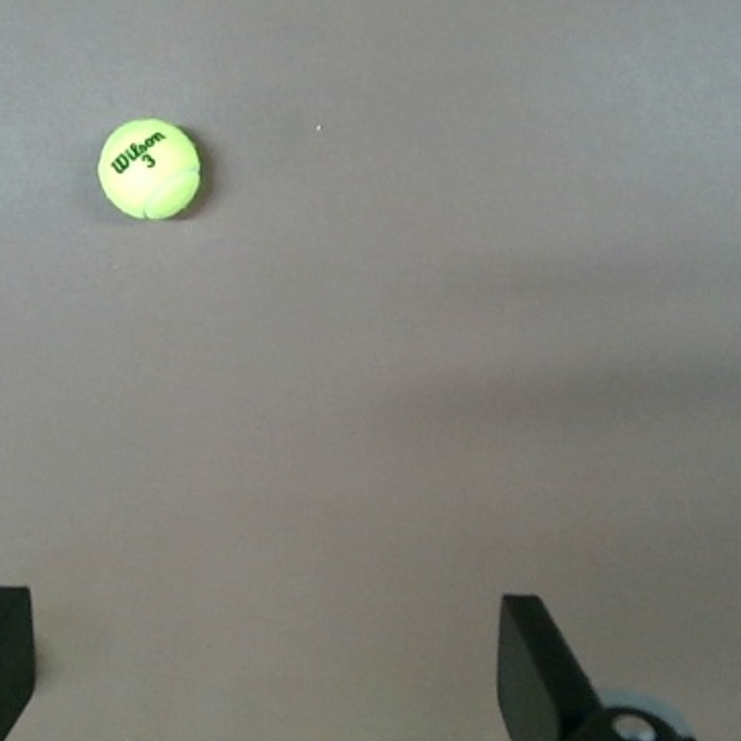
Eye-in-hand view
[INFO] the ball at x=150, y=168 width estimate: 6.7 cm
